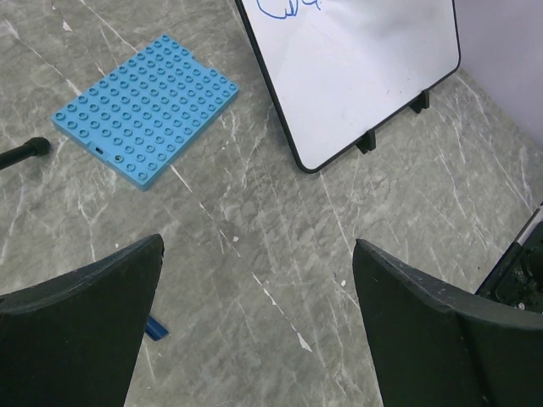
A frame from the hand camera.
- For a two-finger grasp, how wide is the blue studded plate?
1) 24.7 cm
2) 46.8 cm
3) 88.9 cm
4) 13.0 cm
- 4
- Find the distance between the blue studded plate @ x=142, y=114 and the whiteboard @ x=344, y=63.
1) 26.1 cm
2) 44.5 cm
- 1
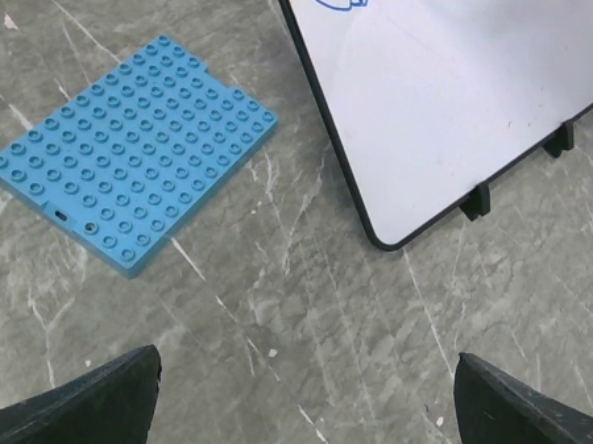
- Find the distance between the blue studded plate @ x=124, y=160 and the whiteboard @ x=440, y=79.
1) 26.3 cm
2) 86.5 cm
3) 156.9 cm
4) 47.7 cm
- 1
